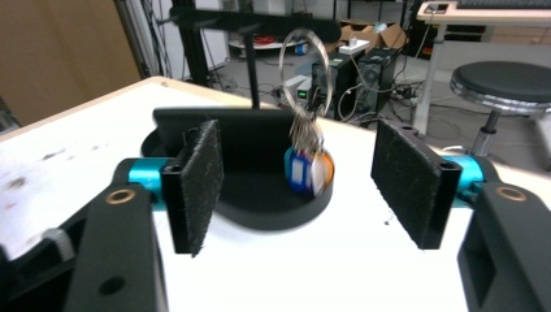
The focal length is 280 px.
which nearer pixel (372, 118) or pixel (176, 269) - Pixel (176, 269).
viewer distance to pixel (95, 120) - 56.3cm.
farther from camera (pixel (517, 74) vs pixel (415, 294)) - Pixel (517, 74).
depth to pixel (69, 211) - 35.6cm.
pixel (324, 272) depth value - 26.3cm.
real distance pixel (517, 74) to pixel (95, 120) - 116.1cm.
